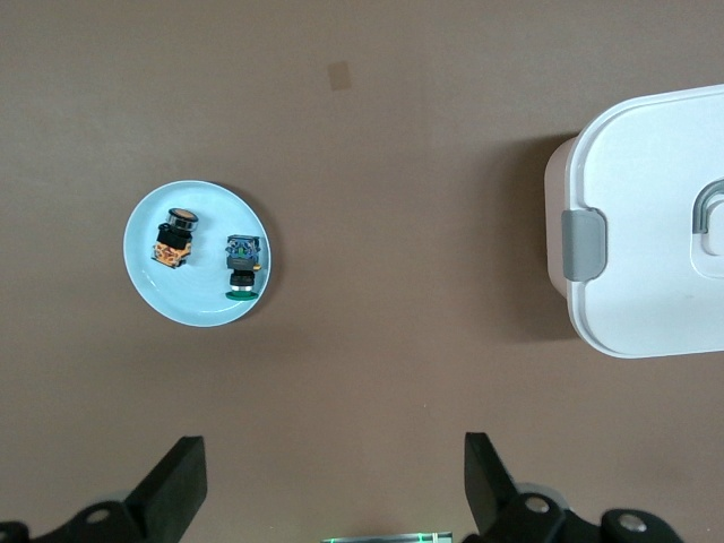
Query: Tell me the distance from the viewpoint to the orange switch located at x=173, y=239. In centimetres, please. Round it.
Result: 52 cm
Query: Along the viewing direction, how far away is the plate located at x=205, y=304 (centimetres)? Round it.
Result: 57 cm
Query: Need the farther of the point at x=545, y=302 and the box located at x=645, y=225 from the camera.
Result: the point at x=545, y=302
